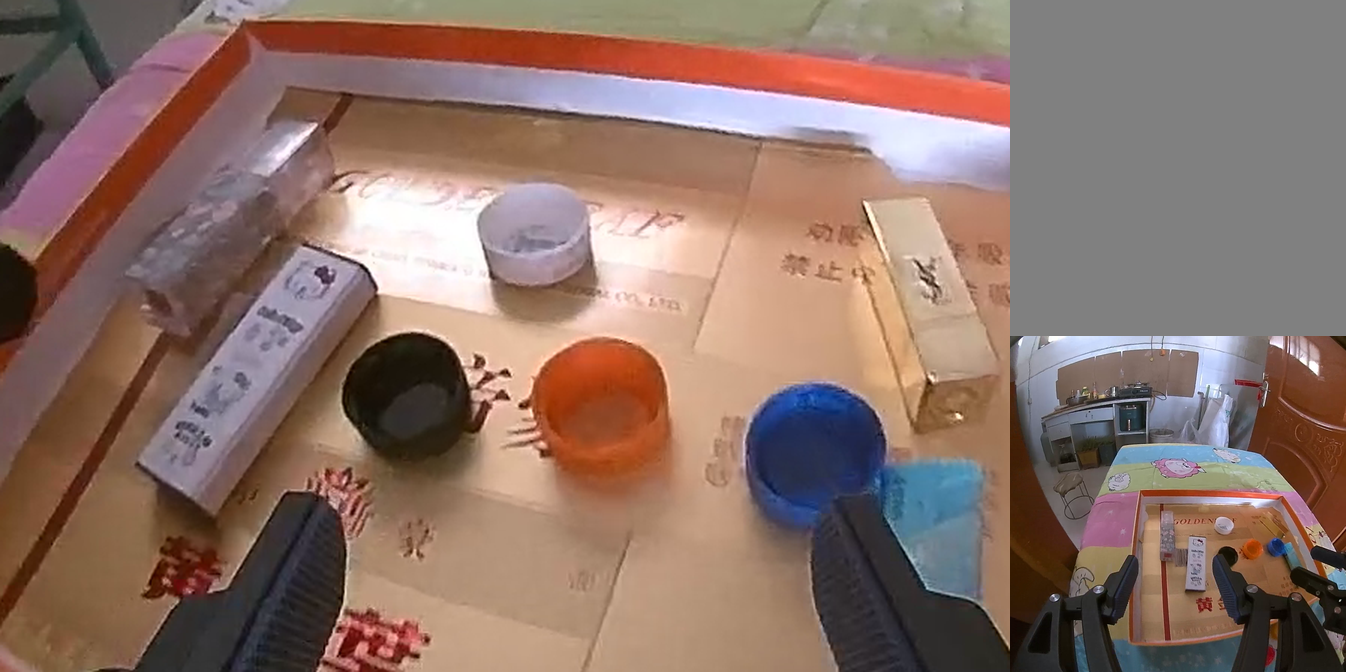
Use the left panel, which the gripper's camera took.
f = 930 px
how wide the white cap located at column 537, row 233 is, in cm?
Around 3.0 centimetres
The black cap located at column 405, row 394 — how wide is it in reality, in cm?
Around 3.0 centimetres
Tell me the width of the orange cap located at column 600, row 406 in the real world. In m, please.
Around 0.031 metres
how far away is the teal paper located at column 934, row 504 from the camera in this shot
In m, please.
Around 0.175 metres
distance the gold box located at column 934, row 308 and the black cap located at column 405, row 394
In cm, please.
Around 12.5 centimetres
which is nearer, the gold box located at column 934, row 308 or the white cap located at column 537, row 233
The gold box
